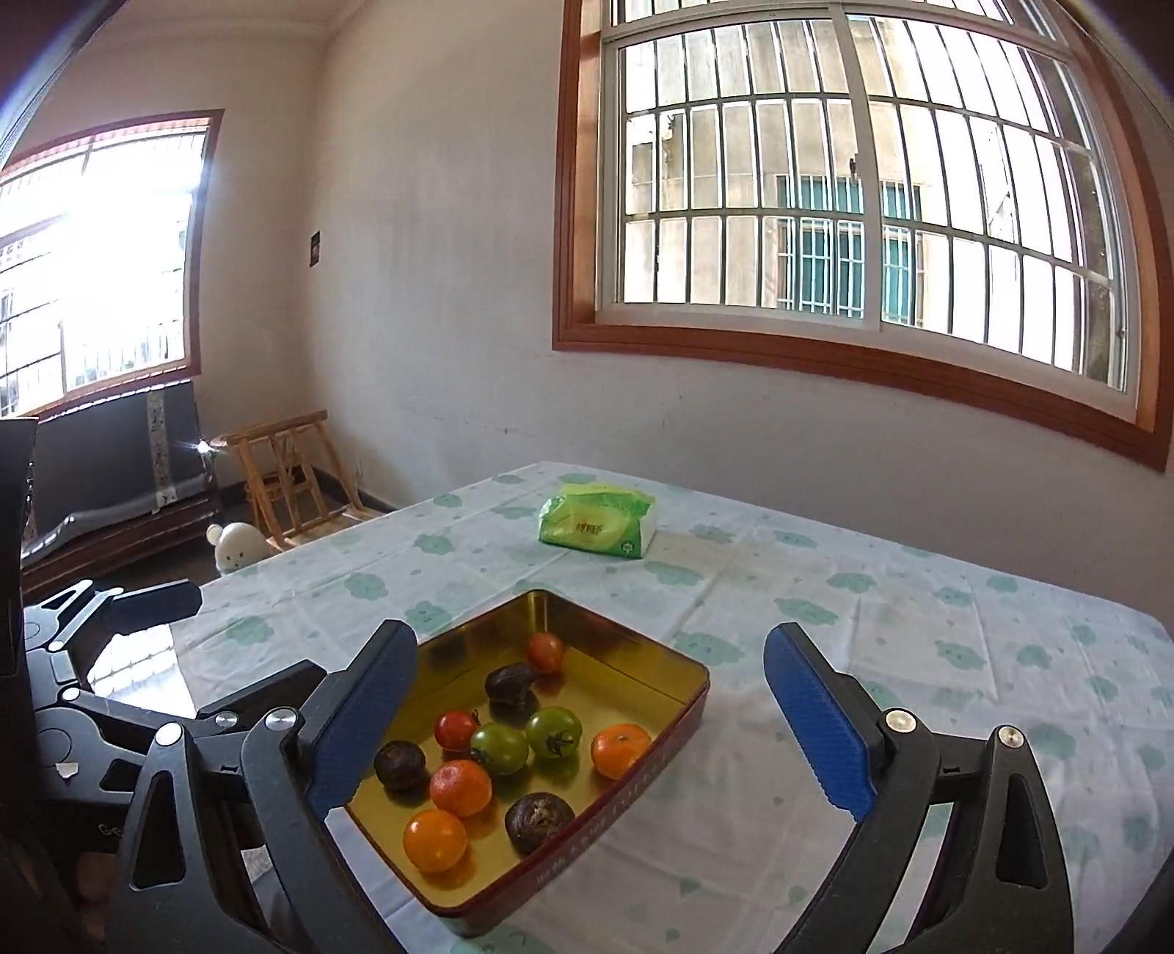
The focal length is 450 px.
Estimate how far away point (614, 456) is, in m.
1.12
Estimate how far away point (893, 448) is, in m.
0.72
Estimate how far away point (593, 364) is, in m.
1.09
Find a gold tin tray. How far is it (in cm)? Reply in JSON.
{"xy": [617, 674], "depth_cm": 35.0}
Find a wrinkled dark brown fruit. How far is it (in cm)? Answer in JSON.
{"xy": [536, 816], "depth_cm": 20.2}
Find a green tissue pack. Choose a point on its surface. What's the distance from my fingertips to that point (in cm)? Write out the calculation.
Where the fingertips would meet: pixel (593, 621), depth ≈ 12.9 cm
Green tissue pack: pixel (601, 518), depth ≈ 54.3 cm
Forward = object depth − fingertip depth = 54.3 − 12.9 = 41.4 cm
Right of the fingertips ≈ 1.3 cm
Down from the fingertips ≈ -1.1 cm
Straight-line distance = √(forward² + right² + down²) = √(41.4² + 1.3² + (-1.1)²) = 41.4 cm
